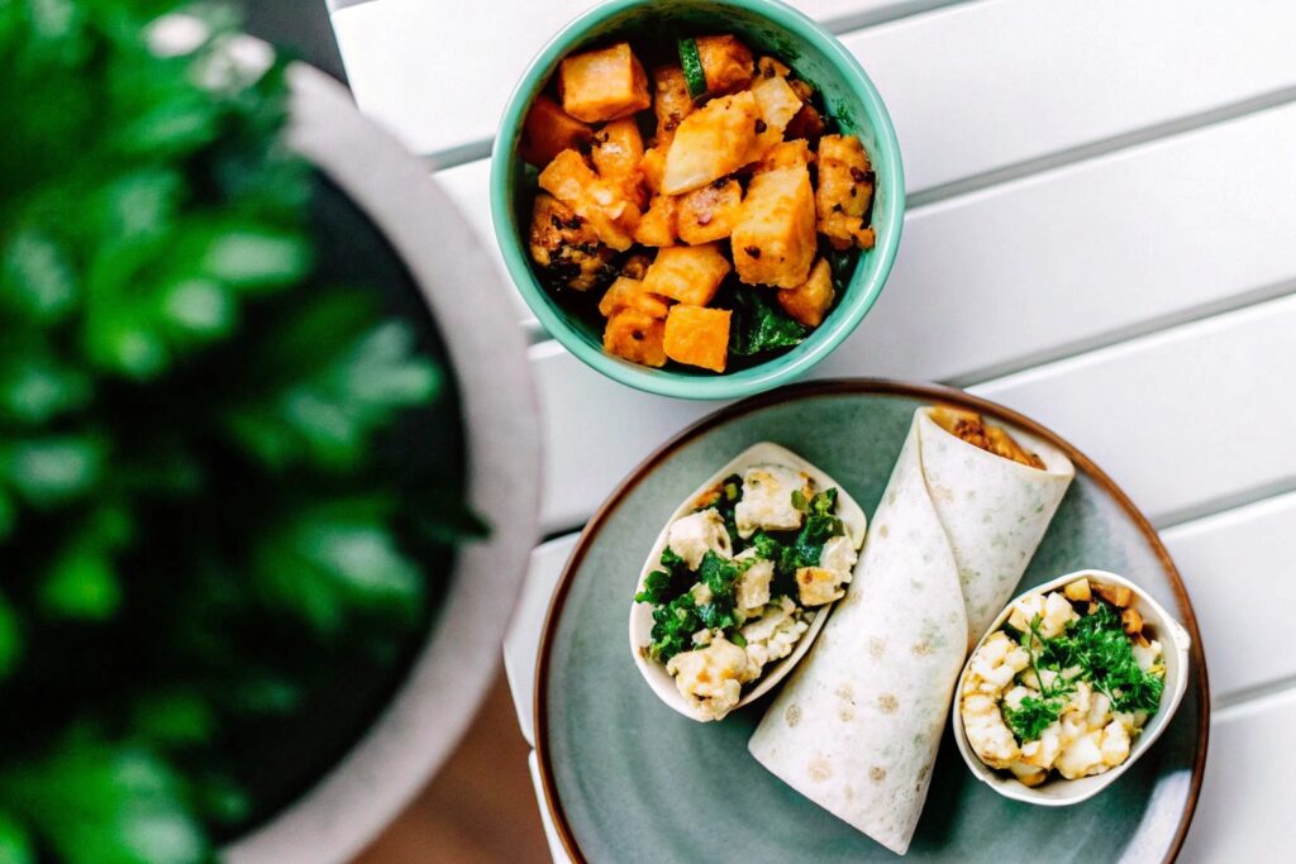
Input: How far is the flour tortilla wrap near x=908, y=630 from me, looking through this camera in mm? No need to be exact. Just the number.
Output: 626
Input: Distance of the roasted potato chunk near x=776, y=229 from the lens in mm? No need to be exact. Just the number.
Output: 577
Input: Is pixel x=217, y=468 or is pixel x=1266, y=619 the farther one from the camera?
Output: pixel x=1266, y=619
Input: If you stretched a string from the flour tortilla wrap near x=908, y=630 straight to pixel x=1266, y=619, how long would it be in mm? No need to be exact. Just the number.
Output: 150
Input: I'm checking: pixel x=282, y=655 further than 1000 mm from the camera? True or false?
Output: False
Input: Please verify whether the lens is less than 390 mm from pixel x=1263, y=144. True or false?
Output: False
